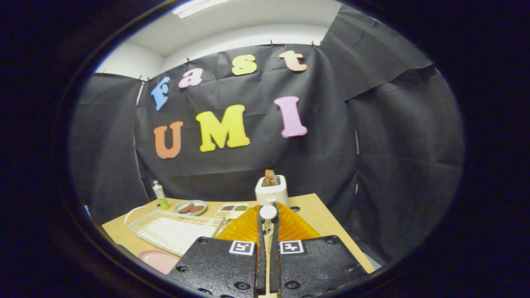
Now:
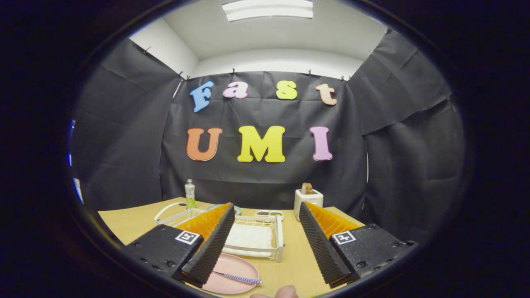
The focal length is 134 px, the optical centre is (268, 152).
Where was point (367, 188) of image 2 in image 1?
[359, 164]
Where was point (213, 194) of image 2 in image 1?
[187, 189]
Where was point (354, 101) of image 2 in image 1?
[329, 64]
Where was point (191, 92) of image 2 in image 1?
[151, 92]
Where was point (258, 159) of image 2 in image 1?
[220, 145]
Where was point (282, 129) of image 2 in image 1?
[241, 107]
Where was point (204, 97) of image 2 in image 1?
[163, 94]
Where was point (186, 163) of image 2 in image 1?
[158, 163]
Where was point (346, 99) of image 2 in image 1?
[319, 64]
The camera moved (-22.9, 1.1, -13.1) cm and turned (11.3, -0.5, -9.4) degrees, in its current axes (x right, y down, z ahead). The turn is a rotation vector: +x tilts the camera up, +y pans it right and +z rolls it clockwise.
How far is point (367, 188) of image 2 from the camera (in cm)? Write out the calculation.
Same point in image 1: (359, 164)
Lens distortion: too large to triangulate
Estimated depth ≈ 84.8 cm
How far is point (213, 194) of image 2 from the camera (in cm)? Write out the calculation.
Same point in image 1: (187, 189)
Lens distortion: too large to triangulate
Estimated depth ≈ 87.4 cm
